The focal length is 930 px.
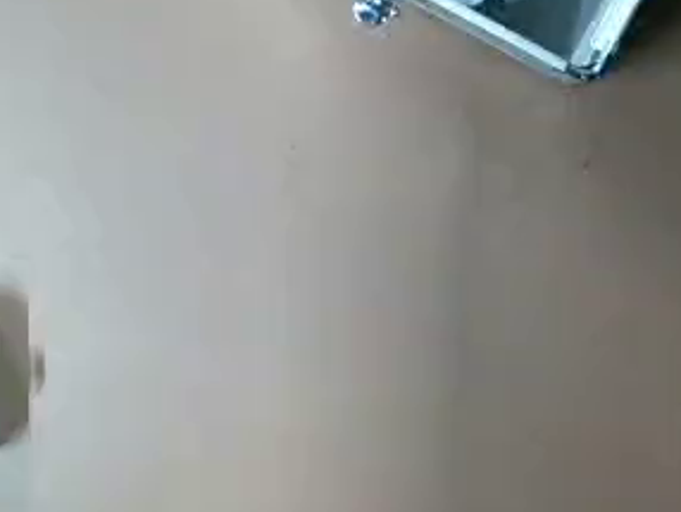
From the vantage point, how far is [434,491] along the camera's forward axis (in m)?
0.63

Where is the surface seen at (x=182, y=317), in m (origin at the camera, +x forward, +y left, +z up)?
(0.649, 0.103, -0.042)

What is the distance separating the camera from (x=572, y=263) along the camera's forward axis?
0.59 meters

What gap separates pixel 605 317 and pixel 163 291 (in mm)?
297

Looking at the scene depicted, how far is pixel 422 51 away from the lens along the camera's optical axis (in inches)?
23.34

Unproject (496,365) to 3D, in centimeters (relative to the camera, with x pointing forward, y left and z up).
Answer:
(61.3, -10.5, -7.4)

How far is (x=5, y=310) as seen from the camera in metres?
0.67

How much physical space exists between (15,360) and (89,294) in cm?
7.2

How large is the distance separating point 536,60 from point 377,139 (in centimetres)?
14.6

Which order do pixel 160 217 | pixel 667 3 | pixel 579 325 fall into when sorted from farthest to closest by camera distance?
pixel 160 217
pixel 579 325
pixel 667 3

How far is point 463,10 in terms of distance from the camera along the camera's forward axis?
0.47 meters

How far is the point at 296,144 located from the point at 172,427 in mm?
214

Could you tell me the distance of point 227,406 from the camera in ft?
2.14

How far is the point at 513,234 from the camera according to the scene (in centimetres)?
59.8

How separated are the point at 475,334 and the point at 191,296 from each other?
192 millimetres

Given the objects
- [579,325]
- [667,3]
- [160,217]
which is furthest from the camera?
[160,217]

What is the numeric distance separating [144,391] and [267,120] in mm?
205

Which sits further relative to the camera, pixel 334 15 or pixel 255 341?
pixel 255 341

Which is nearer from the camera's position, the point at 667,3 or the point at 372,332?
the point at 667,3

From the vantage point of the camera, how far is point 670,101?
0.57 m

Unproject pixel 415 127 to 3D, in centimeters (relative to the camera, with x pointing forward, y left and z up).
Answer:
(60.1, -5.0, 8.3)

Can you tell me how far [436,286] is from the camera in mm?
613

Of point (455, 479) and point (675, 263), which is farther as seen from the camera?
point (455, 479)
